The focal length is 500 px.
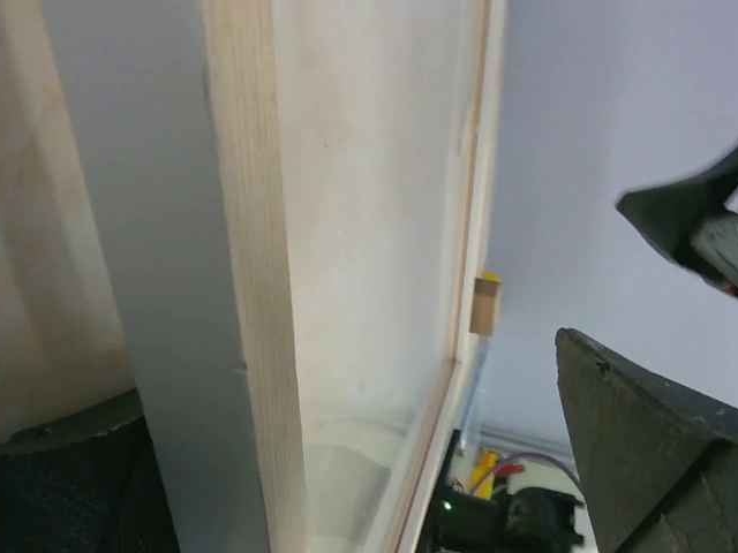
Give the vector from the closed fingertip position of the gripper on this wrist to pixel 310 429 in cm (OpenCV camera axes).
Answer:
(-3.5, 4.0, 4.8)

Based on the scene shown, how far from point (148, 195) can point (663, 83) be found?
58.6cm

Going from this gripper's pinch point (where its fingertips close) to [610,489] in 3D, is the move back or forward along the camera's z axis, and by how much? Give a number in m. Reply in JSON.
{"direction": "back", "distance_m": 0.046}

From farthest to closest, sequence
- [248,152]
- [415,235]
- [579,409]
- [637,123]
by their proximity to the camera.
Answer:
[637,123]
[415,235]
[579,409]
[248,152]

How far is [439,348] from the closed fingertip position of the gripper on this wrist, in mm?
294

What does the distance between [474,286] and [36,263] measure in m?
0.488

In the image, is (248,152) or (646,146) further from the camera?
(646,146)

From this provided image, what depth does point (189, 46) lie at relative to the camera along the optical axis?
5.4 cm

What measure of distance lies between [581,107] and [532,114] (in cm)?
5.5

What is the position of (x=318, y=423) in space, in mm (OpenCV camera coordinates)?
(-20, 59, 203)

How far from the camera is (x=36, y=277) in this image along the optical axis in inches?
3.31

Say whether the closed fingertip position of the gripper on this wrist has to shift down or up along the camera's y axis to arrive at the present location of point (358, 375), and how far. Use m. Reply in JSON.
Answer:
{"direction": "down", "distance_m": 0.028}

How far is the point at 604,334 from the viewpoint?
71.4 cm

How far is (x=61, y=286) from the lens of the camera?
0.089m

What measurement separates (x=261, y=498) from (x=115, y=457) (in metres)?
0.023

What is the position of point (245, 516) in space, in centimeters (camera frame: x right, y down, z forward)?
(-2.1, 4.1, 8.6)

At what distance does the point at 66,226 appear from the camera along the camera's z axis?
0.087 m

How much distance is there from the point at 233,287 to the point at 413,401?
31.8 centimetres

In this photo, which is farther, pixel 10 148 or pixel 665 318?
pixel 665 318

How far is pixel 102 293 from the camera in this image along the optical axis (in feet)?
0.317

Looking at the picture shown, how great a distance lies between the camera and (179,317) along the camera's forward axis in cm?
7.0

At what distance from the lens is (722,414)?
79 mm

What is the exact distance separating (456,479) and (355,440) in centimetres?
43.6

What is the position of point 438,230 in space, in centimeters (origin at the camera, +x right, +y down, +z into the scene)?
(4.9, -3.2, 34.5)

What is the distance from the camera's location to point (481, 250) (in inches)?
21.76

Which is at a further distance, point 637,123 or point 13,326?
point 637,123

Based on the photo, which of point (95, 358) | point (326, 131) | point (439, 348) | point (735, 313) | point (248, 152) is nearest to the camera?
point (248, 152)
